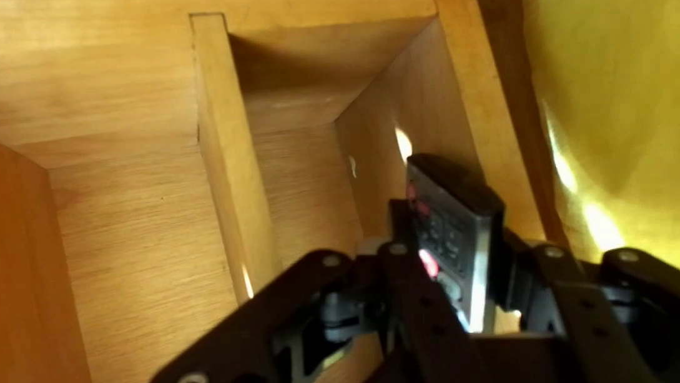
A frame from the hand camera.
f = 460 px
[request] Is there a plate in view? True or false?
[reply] False.
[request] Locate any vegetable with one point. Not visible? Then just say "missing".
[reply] missing
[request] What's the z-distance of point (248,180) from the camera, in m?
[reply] 0.133 meters.
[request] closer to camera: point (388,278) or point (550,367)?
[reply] Point (550,367).
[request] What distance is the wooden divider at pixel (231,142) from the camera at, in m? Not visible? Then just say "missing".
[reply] 0.133 meters.
